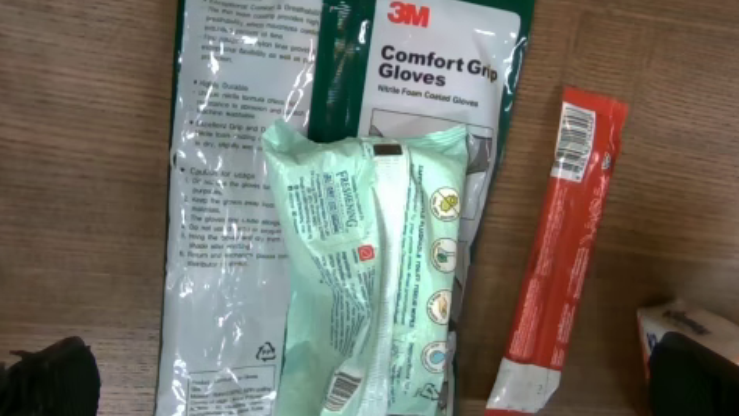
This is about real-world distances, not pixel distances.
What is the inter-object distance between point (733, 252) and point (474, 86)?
15.9 cm

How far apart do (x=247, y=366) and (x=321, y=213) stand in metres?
0.076

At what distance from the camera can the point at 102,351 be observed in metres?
0.080

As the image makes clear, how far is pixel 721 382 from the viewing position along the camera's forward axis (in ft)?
0.242

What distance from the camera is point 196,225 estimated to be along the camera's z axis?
196 millimetres

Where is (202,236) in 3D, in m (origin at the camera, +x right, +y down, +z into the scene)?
(-0.064, 0.011, 0.197)

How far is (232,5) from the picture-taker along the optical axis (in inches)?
7.37

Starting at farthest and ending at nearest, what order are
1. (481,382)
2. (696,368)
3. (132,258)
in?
(481,382)
(132,258)
(696,368)

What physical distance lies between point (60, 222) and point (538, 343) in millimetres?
209

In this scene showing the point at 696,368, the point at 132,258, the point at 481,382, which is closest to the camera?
the point at 696,368

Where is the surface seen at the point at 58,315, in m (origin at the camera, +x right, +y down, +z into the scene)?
(-0.130, 0.045, 0.218)

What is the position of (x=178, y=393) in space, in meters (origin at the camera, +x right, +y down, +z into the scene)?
(-0.074, 0.072, 0.203)

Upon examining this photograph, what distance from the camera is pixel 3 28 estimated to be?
0.646 ft

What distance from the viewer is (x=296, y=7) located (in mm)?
190

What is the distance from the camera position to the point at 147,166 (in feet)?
0.691

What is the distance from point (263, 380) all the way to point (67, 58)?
5.90 inches

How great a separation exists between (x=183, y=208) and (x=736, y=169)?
25.0 cm

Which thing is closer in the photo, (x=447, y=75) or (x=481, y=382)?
(x=447, y=75)

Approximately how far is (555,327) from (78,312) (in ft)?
0.672

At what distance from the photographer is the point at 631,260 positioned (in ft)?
0.779

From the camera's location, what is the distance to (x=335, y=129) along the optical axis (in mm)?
199

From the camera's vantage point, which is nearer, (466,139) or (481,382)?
(466,139)

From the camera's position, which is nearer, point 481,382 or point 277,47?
point 277,47
